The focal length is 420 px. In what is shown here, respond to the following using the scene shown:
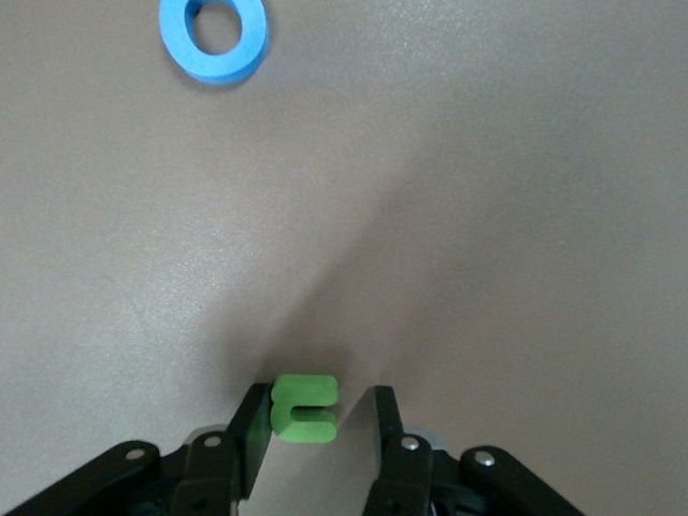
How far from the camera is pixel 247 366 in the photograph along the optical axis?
15.3 centimetres

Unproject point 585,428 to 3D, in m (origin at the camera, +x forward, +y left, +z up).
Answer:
(0.166, -0.096, -0.067)

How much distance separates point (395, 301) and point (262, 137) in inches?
2.91

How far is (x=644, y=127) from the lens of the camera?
0.147m

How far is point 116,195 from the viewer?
5.53 inches

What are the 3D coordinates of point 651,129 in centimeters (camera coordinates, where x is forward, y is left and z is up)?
(14.7, -10.9, 4.8)

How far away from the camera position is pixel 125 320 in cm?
14.8

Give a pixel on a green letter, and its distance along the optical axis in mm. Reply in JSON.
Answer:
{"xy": [305, 409], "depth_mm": 157}

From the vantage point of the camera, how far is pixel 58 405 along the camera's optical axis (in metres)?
0.152

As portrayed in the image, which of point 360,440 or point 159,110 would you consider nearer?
point 159,110

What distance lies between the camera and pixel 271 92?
138 mm

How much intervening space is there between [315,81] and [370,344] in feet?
0.309

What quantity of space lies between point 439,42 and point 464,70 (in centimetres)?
1.3

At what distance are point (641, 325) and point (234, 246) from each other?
15.7cm

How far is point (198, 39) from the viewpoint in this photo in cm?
13.3

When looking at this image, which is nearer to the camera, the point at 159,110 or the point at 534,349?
the point at 159,110

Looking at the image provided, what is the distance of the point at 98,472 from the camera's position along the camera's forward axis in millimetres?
100
